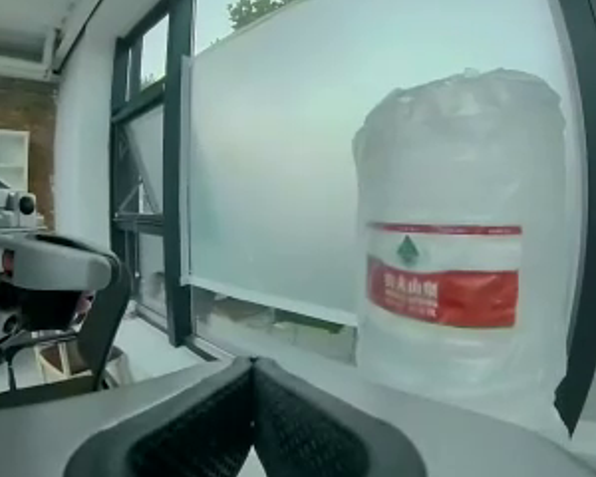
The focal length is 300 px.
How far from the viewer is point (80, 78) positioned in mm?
1763

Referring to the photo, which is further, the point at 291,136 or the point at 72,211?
the point at 72,211

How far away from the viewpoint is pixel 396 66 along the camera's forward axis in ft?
2.80

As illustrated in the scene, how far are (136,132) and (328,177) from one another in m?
1.63

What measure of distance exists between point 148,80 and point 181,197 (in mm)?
1039

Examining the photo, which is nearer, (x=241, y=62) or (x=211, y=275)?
(x=241, y=62)

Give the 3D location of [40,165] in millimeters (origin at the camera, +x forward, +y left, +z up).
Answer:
(2329, 2601, 708)

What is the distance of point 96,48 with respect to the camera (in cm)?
179.8

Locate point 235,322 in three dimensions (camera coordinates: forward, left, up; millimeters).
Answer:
(1530, 320, -448)

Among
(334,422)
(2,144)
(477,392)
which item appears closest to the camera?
(334,422)

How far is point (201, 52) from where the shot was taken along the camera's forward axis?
1401mm

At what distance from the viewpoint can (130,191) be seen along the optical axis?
2.00 metres

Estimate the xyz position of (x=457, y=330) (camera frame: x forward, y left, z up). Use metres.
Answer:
(0.283, -0.159, -0.092)

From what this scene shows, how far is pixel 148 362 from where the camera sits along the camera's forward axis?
1.38m

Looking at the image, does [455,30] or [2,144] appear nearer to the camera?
[455,30]

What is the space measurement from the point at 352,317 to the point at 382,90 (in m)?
0.76

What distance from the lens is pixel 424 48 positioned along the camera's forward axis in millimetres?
796

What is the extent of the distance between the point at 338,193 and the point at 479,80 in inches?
30.30

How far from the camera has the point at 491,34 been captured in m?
0.68

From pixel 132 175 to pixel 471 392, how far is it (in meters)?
2.27

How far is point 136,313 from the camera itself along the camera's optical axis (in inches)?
76.18

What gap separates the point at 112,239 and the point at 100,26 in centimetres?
175.2

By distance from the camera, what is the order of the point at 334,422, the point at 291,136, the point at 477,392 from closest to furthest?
the point at 334,422, the point at 477,392, the point at 291,136
